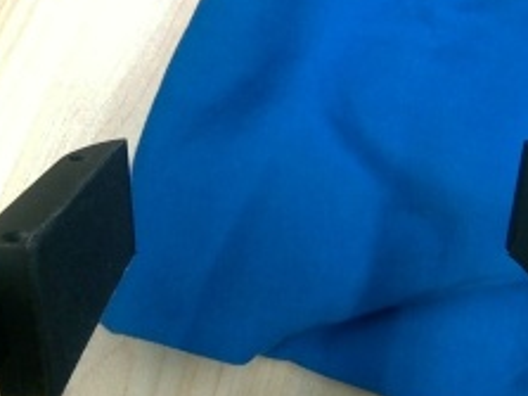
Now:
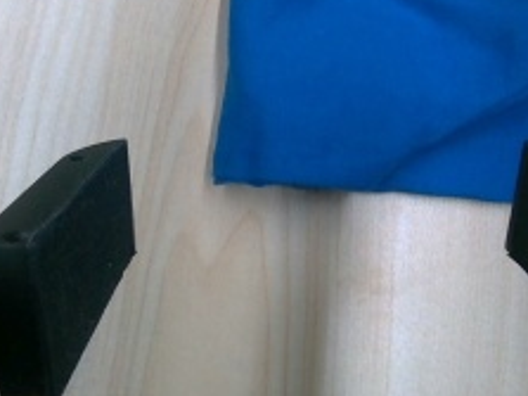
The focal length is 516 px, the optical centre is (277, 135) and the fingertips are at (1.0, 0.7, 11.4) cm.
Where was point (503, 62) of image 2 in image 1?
[435, 246]
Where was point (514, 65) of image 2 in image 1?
[449, 252]
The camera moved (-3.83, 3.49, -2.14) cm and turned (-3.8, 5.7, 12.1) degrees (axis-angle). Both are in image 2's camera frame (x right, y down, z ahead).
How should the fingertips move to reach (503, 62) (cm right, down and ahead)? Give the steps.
Match in image 1: (435, 246)
Lens distortion: small
Without the rotation = (435, 246) rotated by (3.8, -5.7, -12.1) degrees = (395, 180)
Disparity in y = 180 - 62 = 118 px
Pixels from centre = 180 - 135 = 45 px
Depth = (focal length * move down - pixels from centre * move ahead) / disparity = (516 * 3.49 - 45 * (-2.14)) / 118 = (1800.84 - (-96.3)) / 118 = 1897.14 / 118 = 16.1 cm
Right of the camera = (x - centre x) * depth / focal length = (503 - 277) * 16.1 / 516 = 7.1 cm
Down from the camera = (y - centre y) * depth / focal length = (62 - 135) * 16.1 / 516 = -2.3 cm
Offset = (right, down, depth) - fingertips = (7.1, -2.3, 16.1) - (1.0, 0.7, 11.4) = (6.1, -3.0, 4.7) cm
Between the fingers? no
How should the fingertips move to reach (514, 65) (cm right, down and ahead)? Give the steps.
Match in image 1: (449, 252)
Lens distortion: small
Without the rotation = (449, 252) rotated by (3.8, -5.7, -12.1) degrees = (409, 182)
Disparity in y = 182 - 65 = 117 px
Pixels from centre = 182 - 135 = 47 px
Depth = (focal length * move down - pixels from centre * move ahead) / disparity = (516 * 3.49 - 47 * (-2.14)) / 117 = (1800.84 - (-100.58)) / 117 = 1901.42 / 117 = 16.3 cm
Right of the camera = (x - centre x) * depth / focal length = (514 - 277) * 16.3 / 516 = 7.5 cm
Down from the camera = (y - centre y) * depth / focal length = (65 - 135) * 16.3 / 516 = -2.2 cm
Offset = (right, down, depth) - fingertips = (7.5, -2.2, 16.3) - (1.0, 0.7, 11.4) = (6.5, -2.9, 4.9) cm
Between the fingers? no
